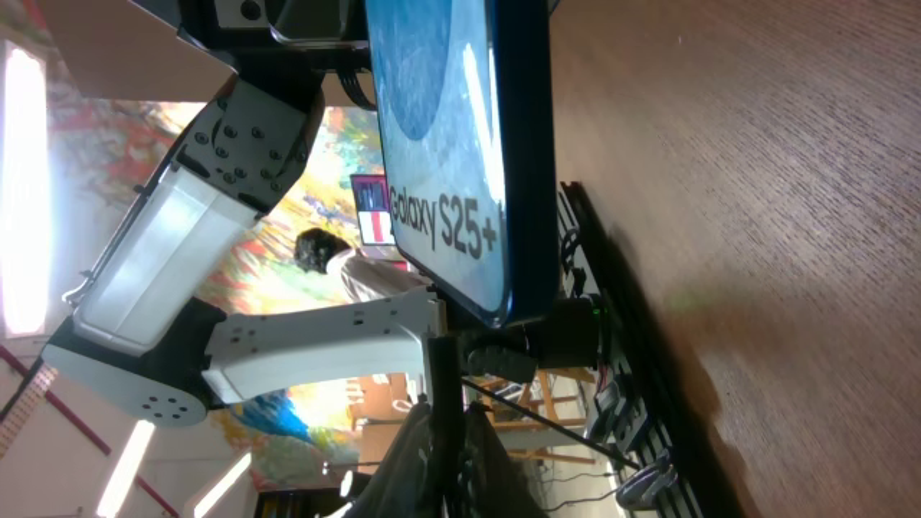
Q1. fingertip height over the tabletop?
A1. roughly 18.3 centimeters

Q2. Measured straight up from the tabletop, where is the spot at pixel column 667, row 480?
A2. roughly 2.5 centimeters

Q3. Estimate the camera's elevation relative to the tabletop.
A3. roughly 19.1 centimeters

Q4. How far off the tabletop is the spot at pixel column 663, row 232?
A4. roughly 0.0 centimeters

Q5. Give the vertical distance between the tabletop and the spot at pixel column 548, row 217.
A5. roughly 17.4 centimeters

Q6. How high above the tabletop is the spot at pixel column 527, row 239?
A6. roughly 17.7 centimeters

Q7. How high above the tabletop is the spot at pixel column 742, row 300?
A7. roughly 0.0 centimeters

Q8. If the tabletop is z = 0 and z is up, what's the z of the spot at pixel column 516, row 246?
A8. roughly 17.8 centimeters

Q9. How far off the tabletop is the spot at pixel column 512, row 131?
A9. roughly 17.9 centimeters

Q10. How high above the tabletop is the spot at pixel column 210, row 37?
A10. roughly 25.6 centimeters

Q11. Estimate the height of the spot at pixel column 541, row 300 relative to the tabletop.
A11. roughly 17.4 centimeters

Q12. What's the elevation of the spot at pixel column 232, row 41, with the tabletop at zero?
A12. roughly 24.9 centimeters

